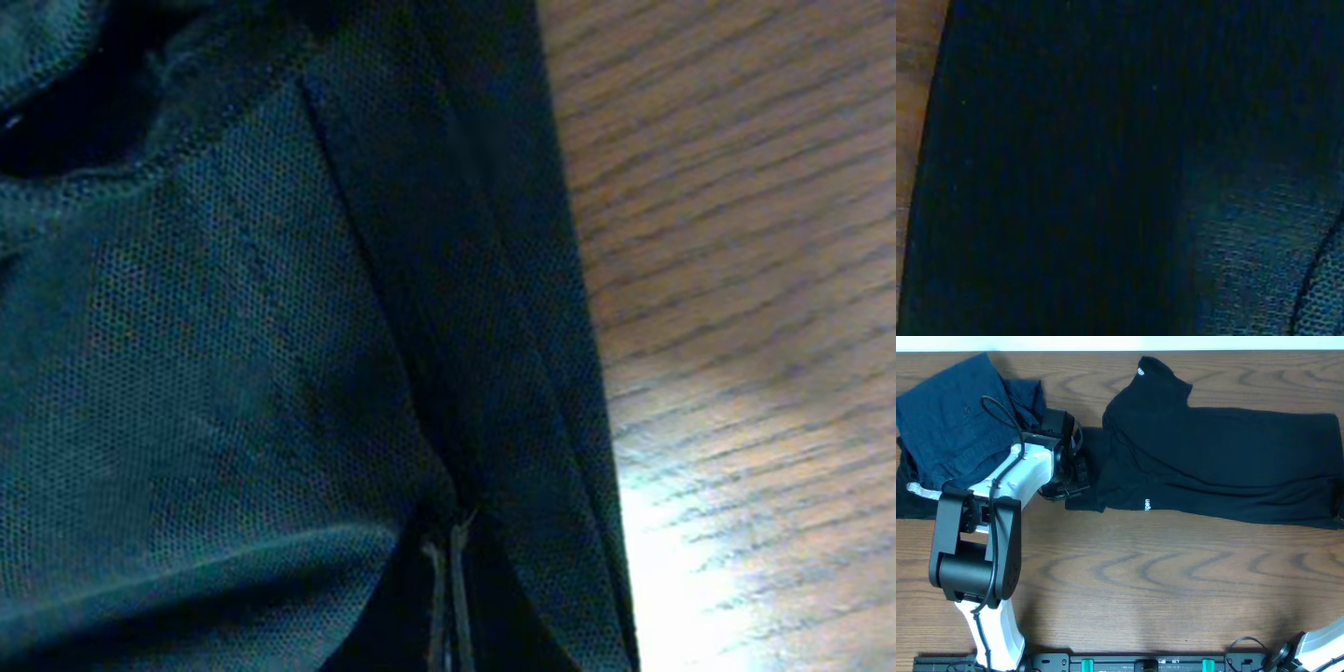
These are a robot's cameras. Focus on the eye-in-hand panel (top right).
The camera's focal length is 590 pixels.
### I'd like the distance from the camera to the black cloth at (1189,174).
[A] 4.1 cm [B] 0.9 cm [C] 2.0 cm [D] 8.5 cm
[D] 8.5 cm

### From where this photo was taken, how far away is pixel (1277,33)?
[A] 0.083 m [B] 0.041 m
[A] 0.083 m

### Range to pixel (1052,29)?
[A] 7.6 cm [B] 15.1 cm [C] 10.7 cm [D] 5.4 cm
[A] 7.6 cm

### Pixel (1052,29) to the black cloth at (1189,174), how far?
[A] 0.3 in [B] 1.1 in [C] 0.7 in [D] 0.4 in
[B] 1.1 in

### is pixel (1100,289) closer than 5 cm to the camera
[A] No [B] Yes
[A] No

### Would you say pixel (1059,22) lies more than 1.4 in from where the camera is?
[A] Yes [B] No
[A] Yes

